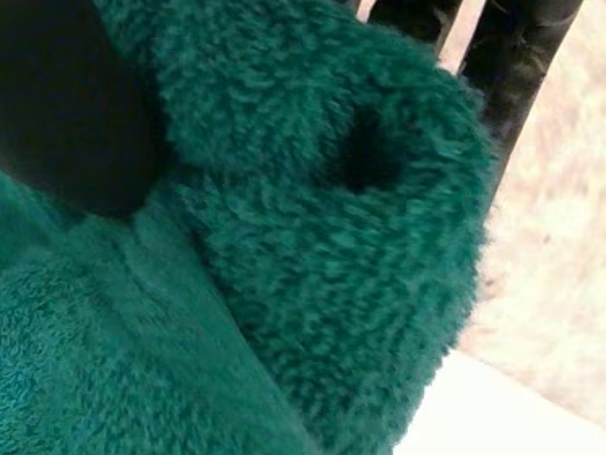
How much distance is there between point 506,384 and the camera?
62.8 cm

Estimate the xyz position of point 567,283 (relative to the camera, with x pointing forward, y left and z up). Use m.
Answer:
(0.606, -0.240, -0.051)

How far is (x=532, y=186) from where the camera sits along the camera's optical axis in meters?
0.605

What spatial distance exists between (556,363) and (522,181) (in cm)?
17.4

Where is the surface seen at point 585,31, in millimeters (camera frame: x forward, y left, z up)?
(568, -240, 168)

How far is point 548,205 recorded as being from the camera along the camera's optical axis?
0.602 metres

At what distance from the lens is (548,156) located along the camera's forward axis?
0.595 metres

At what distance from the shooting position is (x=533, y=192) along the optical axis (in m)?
0.605

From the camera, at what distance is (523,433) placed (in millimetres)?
572

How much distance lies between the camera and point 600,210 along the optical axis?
1.924 feet

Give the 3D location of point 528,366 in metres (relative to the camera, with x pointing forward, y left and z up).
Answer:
(0.631, -0.214, -0.133)

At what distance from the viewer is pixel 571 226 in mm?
598

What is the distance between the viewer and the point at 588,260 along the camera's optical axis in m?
0.597
